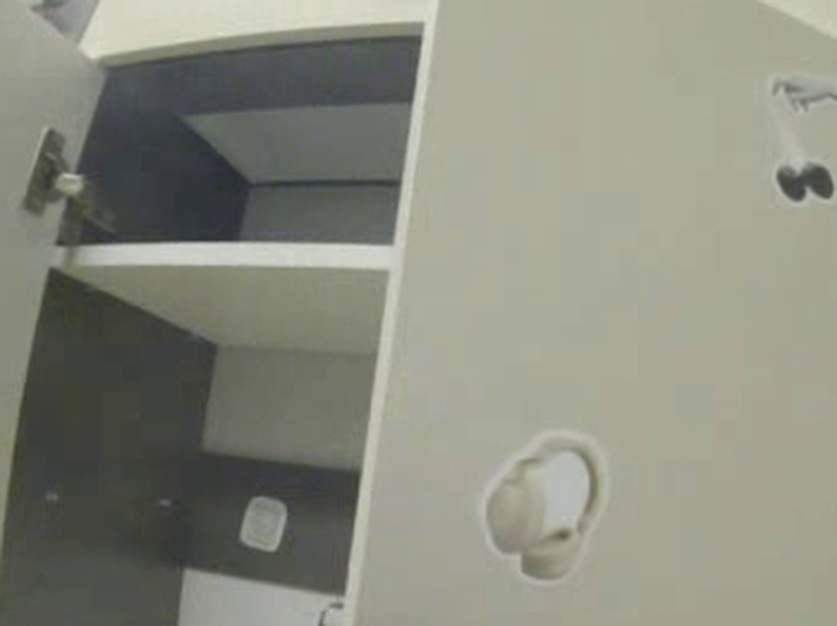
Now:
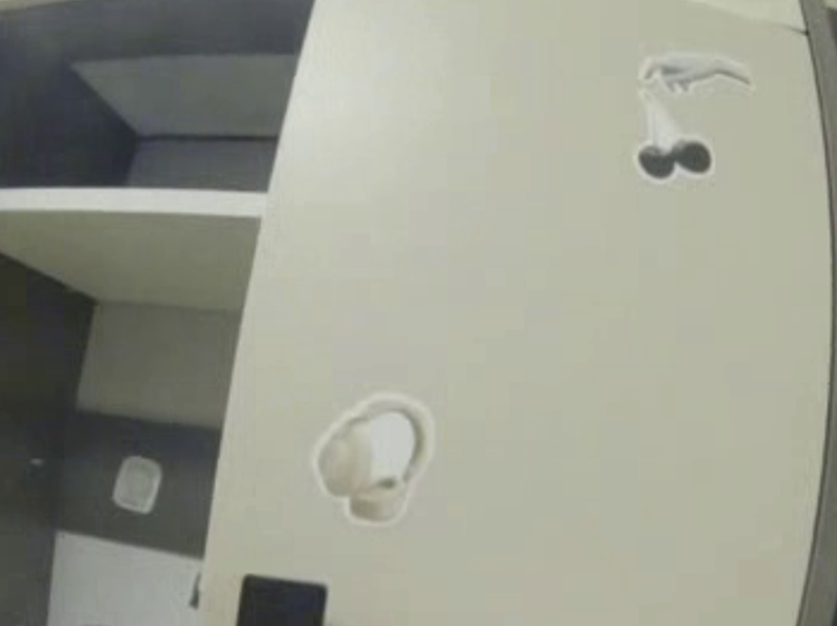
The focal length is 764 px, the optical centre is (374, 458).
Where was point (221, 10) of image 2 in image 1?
[327, 62]
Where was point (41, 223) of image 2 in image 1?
[168, 276]
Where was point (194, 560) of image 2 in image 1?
[326, 596]
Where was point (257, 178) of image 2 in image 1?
[379, 226]
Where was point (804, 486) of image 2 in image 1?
out of view
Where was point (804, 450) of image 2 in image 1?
out of view
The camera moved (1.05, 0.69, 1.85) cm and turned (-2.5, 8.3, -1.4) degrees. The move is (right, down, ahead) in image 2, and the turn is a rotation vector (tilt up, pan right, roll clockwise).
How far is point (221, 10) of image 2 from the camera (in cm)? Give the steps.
In image 1: (327, 62)
Lens distortion: too large to triangulate
Depth ≈ 39.0 cm
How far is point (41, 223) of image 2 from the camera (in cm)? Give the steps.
In image 1: (168, 276)
Lens distortion: too large to triangulate
Depth ≈ 41.2 cm
